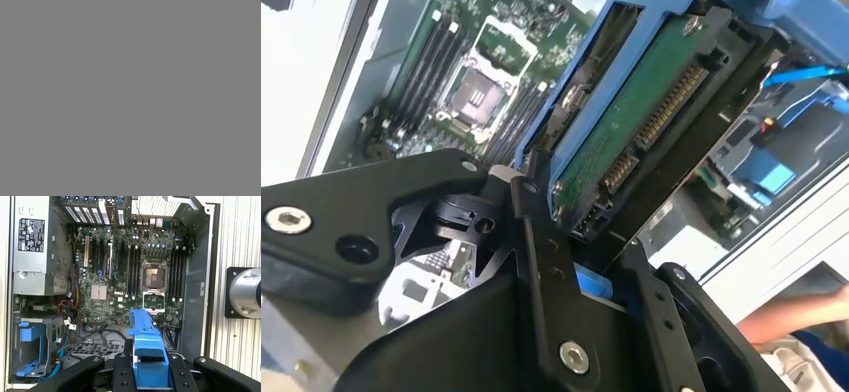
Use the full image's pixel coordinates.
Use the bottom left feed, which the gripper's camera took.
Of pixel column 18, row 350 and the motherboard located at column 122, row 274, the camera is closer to pixel column 18, row 350.
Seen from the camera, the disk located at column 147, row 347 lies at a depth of 3.9 inches.
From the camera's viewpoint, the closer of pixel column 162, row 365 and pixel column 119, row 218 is pixel column 162, row 365.
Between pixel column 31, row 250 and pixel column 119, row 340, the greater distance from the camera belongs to pixel column 119, row 340.
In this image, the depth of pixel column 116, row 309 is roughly 18.5 inches.
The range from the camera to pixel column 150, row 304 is 18.5 inches.
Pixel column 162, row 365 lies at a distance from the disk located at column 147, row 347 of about 0.5 inches.
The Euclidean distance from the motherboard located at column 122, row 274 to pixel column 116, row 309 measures 4.1 inches.
